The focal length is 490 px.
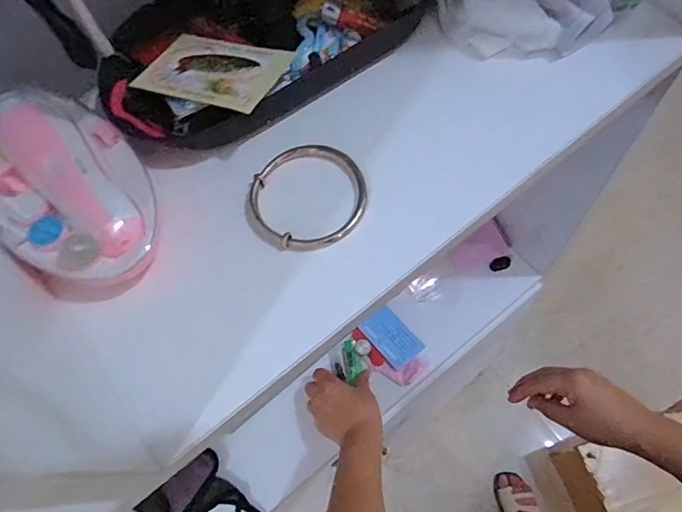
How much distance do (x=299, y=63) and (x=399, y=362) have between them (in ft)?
1.448

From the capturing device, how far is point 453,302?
2.292 ft

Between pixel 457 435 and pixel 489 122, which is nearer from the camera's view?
pixel 489 122

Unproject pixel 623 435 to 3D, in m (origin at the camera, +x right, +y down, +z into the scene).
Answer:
(0.266, 0.168, 0.430)

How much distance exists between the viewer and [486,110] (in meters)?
0.326

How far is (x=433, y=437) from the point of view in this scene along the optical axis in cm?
135.2

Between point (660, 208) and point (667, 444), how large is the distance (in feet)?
4.024

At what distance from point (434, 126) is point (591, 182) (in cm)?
38.7

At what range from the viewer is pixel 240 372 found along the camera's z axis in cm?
28.9

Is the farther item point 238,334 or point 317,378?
point 317,378

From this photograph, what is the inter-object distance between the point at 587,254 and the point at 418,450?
777 millimetres

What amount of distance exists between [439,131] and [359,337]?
0.396 m

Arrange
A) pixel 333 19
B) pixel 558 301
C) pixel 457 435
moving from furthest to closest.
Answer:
pixel 558 301 > pixel 457 435 > pixel 333 19

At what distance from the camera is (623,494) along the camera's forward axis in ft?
3.282

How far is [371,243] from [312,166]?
0.065 metres

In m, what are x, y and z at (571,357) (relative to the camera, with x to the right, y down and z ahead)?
(0.781, 0.343, 1.584)

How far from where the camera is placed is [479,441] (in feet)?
4.350

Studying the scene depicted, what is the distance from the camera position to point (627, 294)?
1.500m

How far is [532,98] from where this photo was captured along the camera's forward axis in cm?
32.2

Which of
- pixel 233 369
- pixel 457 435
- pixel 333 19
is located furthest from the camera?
pixel 457 435

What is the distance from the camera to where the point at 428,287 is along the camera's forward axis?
0.699 metres

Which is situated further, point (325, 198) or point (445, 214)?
point (445, 214)

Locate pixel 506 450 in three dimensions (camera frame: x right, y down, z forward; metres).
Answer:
(0.460, 0.542, 1.296)
